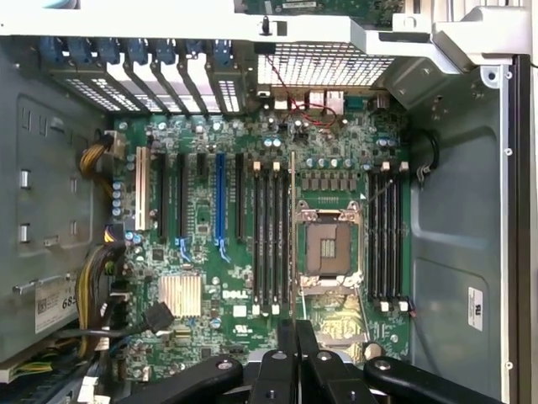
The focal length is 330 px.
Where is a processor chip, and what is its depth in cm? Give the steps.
Pixel: (328, 239)
Endpoints: (328, 223), (328, 276)
Size in the image = 276 − 223 = 53 px
Physical size ≈ 5.7 cm
Depth = focal length × physical size ÷ size in the image = 330 × 5.7 ÷ 53 = 35.5 cm
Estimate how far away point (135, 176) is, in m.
0.35
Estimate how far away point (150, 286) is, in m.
0.35
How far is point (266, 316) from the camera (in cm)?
35.8
